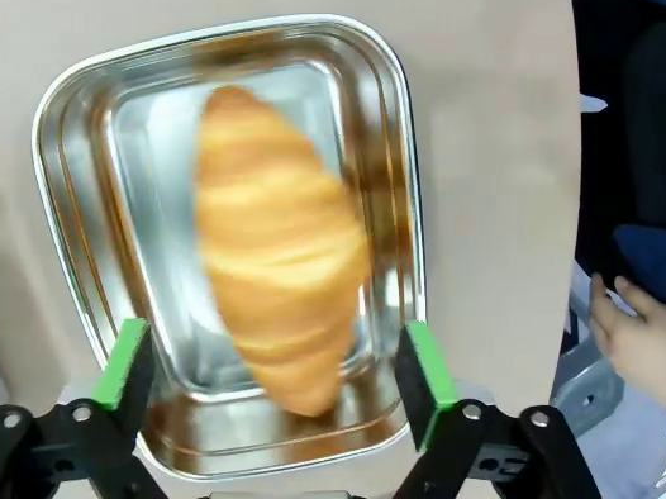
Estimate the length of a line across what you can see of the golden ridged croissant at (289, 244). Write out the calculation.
Actual size ≈ 6.2 cm
Edges: (207, 270), (359, 223)
Apparent size = √((359 - 207)² + (270 - 223)²) = 159 px
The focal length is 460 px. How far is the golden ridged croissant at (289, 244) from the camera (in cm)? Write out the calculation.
Depth = focal length · actual size / apparent size = 460 · 6.2 / 159 = 17.9 cm
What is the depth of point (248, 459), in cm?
19.0
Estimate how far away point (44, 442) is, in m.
0.080
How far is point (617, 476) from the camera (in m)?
1.635
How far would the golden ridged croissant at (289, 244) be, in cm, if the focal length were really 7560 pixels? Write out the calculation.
Depth = focal length · actual size / apparent size = 7560 · 6.2 / 159 = 294.8 cm
